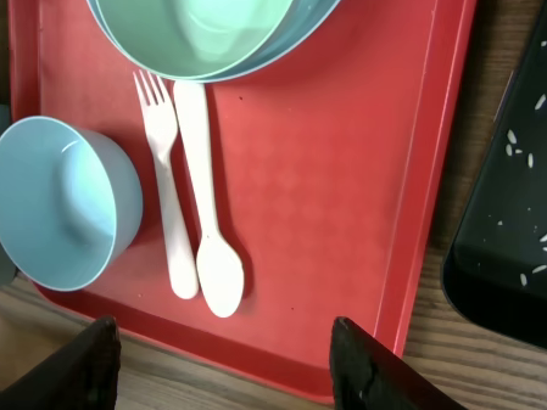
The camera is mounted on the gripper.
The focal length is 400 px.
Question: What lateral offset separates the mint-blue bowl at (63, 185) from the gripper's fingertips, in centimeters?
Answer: 13.0 cm to the left

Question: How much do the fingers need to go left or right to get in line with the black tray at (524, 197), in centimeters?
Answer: 14.7 cm to the right

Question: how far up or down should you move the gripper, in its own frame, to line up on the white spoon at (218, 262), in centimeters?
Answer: 7.9 cm down

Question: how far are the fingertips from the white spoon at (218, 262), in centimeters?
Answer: Approximately 16.5 cm

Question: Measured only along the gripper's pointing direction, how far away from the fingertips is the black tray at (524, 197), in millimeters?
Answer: Approximately 103 mm

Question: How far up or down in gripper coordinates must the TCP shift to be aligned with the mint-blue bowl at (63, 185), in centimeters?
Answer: 5.7 cm down

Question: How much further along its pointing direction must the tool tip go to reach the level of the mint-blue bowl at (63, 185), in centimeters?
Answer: Approximately 21.6 cm

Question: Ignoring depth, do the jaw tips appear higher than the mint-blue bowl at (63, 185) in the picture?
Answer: No

